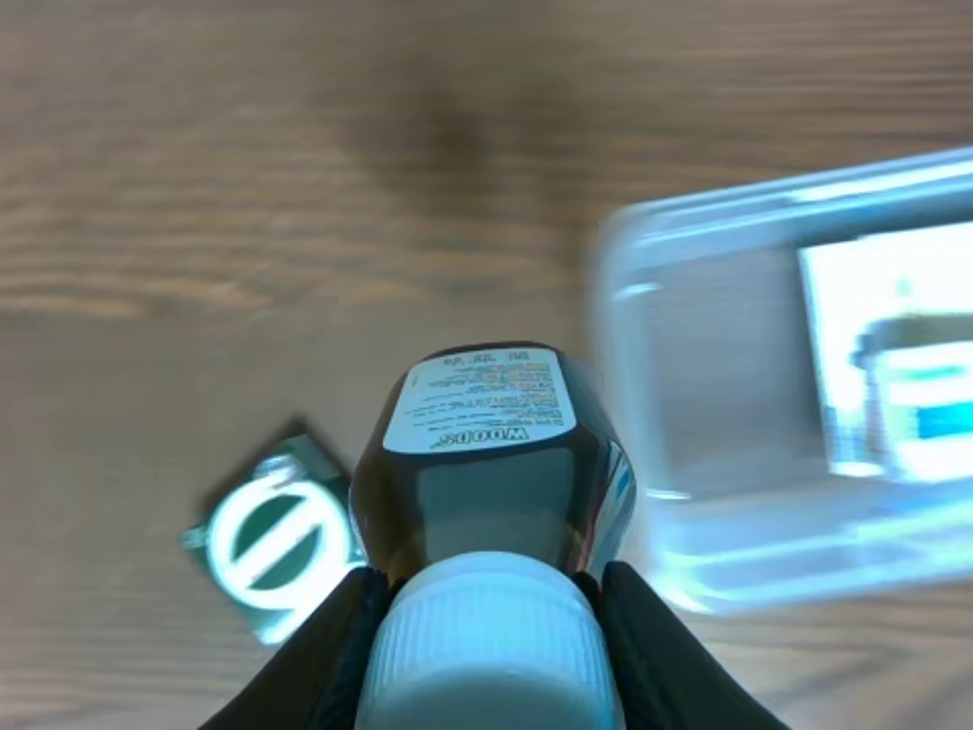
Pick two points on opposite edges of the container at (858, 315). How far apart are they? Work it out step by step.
Actual size ≈ 19.7 cm
Opposite edges: (847, 171), (910, 582)
Size in the image = √((910 − 847)² + (582 − 171)²) = 416 px
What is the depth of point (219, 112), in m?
0.312
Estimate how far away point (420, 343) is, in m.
0.309
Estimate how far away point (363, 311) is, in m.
0.310
